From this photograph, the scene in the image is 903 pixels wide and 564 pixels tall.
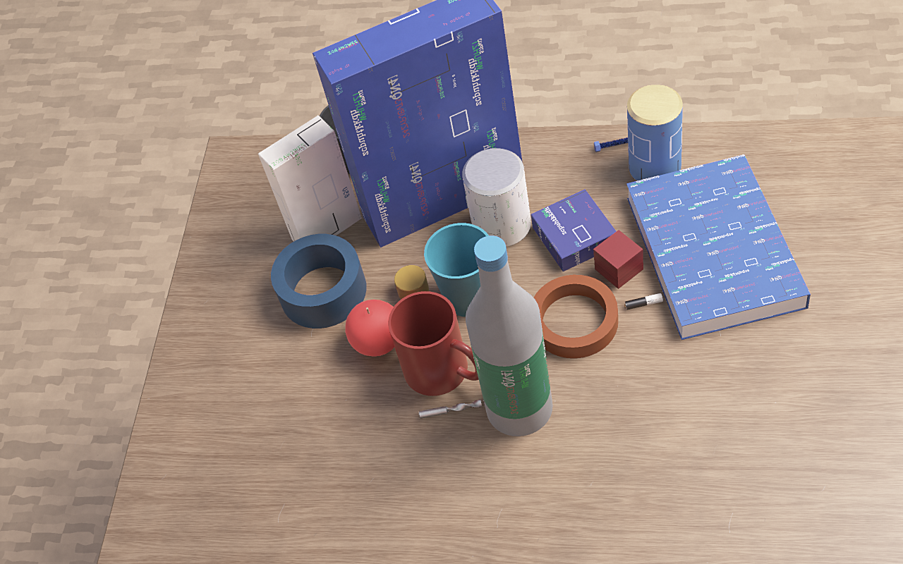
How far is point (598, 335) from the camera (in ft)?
4.656

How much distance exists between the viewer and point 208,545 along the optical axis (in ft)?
4.457

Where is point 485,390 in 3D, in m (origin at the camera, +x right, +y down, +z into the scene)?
(0.037, 0.117, 1.331)

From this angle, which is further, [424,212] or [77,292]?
[77,292]

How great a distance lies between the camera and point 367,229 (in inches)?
62.51

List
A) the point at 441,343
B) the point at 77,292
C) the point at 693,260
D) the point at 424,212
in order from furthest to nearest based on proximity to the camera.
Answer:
the point at 77,292 > the point at 424,212 > the point at 693,260 > the point at 441,343

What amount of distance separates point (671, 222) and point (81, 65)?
6.388 ft

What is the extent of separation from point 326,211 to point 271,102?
1343 mm

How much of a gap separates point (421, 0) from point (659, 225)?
1619mm

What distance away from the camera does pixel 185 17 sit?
3037 millimetres

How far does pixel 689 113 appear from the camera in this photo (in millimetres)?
2634

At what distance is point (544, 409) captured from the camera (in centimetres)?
136.5

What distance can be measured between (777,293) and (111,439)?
4.651 feet

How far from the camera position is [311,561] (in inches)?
52.39

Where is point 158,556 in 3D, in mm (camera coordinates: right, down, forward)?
(-322, 302, 1359)

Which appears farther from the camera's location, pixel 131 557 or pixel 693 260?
pixel 693 260

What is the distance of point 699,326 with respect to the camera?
141.7 centimetres
